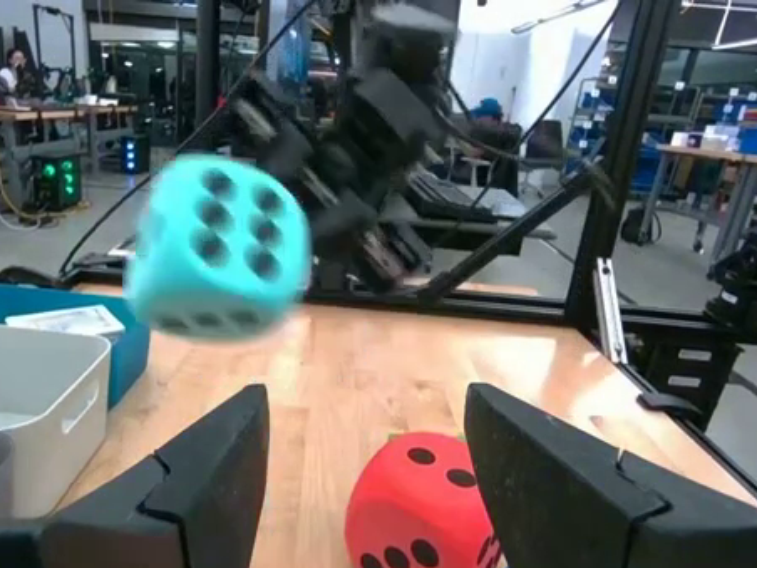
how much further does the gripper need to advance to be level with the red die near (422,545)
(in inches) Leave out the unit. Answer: 5.3
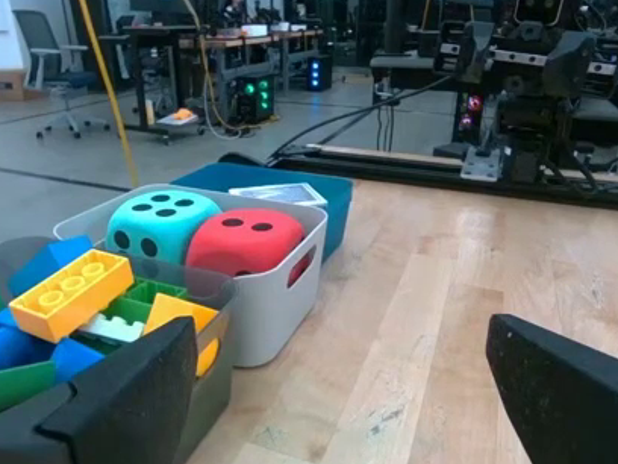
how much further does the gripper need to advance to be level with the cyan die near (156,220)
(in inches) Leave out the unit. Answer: 11.2
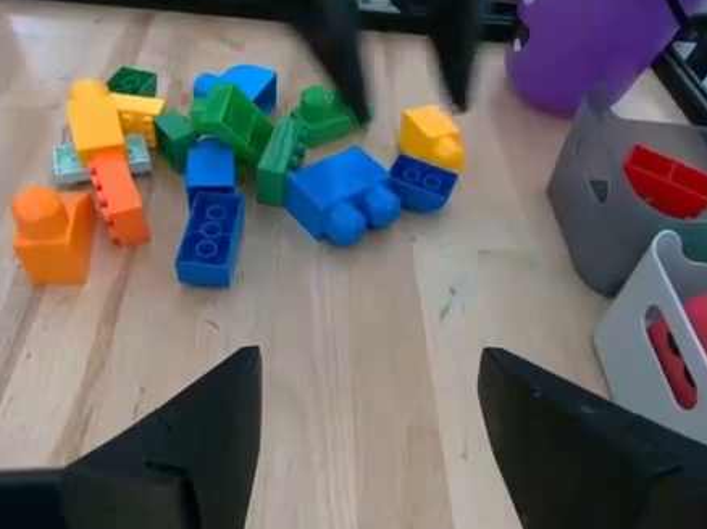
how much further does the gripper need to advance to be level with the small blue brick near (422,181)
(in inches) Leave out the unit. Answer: 11.1
